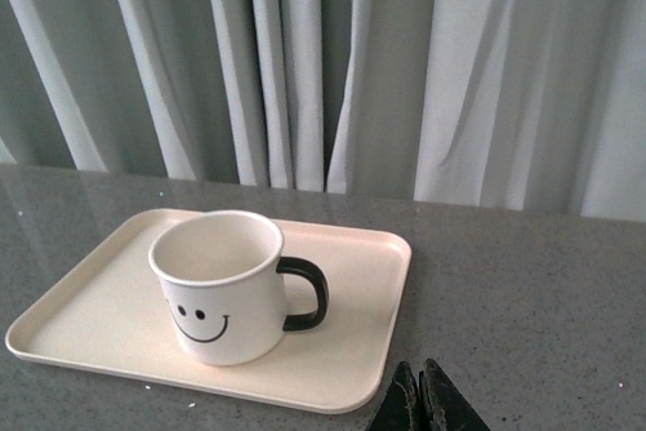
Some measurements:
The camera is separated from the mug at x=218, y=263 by 41.8 cm.
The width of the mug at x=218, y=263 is 9.8 cm.
